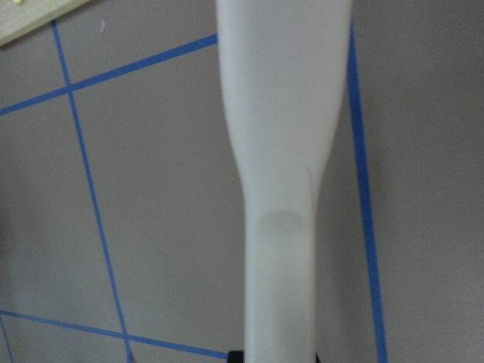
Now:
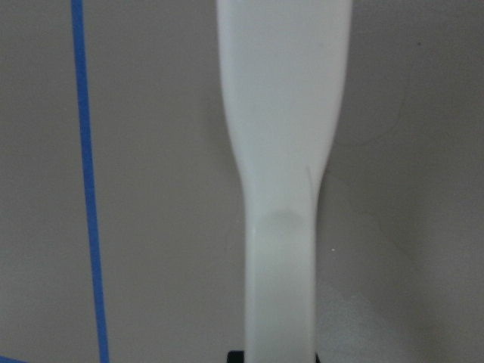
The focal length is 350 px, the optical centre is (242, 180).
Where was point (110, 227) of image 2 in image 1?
[408, 247]
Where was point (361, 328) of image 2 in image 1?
out of view
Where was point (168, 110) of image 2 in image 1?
[471, 140]
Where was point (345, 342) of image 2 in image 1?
out of view
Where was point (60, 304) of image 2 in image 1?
[355, 318]
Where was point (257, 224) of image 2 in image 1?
moved
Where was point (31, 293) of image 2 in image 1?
[324, 310]
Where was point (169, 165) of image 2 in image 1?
[473, 187]
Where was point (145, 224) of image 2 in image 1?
[447, 242]
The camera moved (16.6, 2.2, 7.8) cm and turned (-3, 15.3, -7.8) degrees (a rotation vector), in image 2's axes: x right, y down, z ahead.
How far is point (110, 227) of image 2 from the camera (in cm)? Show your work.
Same point in image 1: (408, 247)
Lens distortion: small
With the camera's turn undone = (408, 247) rotated by (3, -15.3, 7.8) degrees = (295, 238)
Parallax in x = 295 - 110 = 185 px
Pixels from centre = 295 - 242 = 53 px
Depth = (focal length * move right - pixels from centre * move ahead) / parallax = (350 * 16.6 - 53 * 7.8) / 185 = (5810 - 413.4) / 185 = 5396.6 / 185 = 29.2 cm
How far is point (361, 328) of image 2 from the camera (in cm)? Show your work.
Same point in image 1: out of view, so can't triangulate
Depth by eye: about 25.1 cm
